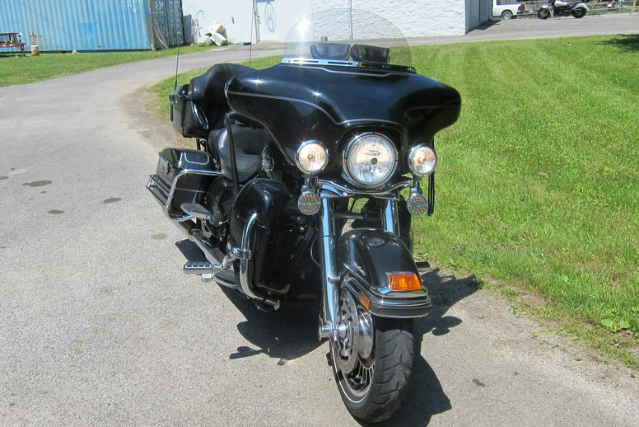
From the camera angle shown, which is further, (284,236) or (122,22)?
(122,22)

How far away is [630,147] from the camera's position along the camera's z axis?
26.7ft

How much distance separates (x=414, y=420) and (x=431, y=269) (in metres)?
1.90

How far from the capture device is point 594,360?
3926mm

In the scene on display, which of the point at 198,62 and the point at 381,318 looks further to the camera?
the point at 198,62

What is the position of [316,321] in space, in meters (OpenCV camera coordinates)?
(-0.02, 0.72, 4.46)

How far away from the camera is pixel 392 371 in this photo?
3.09 meters

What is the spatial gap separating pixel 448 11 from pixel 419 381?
27.1 metres

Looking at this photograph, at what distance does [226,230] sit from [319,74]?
4.68 feet

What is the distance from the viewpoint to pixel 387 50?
13.1 ft

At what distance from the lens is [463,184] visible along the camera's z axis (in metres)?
7.02

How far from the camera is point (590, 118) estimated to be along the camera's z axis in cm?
981

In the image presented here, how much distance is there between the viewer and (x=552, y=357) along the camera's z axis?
13.1 feet

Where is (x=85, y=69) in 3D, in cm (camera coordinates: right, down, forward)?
(-767, -471, 2159)

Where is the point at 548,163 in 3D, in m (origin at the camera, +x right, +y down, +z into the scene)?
(2.58, -0.56, 7.58)

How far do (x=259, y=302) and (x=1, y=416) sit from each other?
151 centimetres

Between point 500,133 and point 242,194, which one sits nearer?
point 242,194

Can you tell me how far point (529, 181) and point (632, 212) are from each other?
1.23 metres

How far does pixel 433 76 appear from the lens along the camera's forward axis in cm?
1434

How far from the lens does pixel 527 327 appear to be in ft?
14.2

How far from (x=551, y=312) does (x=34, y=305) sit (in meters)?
3.56

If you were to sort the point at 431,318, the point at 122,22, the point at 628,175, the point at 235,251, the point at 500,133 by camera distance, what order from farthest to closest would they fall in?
the point at 122,22, the point at 500,133, the point at 628,175, the point at 431,318, the point at 235,251

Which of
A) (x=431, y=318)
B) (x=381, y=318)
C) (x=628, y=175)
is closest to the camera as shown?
(x=381, y=318)
